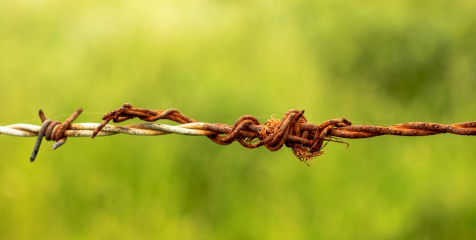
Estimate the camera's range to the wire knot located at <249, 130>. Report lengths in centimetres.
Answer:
23.8 centimetres from the camera.
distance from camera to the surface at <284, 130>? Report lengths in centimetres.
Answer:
Looks like 23.1 centimetres.
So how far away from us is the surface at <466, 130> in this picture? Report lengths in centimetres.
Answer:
It's 22.1 centimetres away.
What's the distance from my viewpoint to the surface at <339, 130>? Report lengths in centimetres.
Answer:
About 23.1 centimetres.
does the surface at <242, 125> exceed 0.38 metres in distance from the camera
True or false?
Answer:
false
